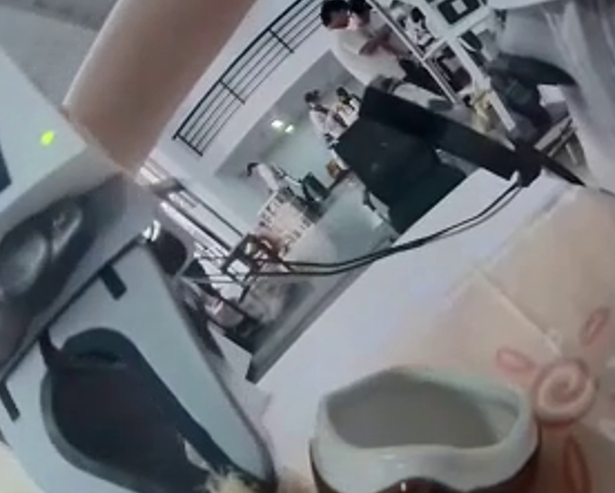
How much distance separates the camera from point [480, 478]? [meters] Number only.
0.079
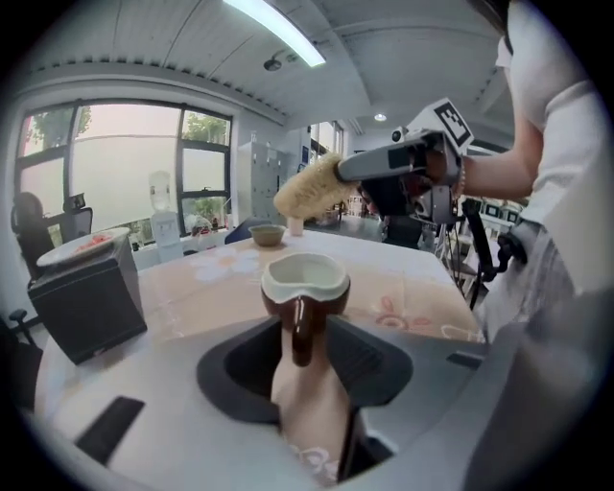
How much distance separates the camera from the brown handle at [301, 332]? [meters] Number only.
0.091
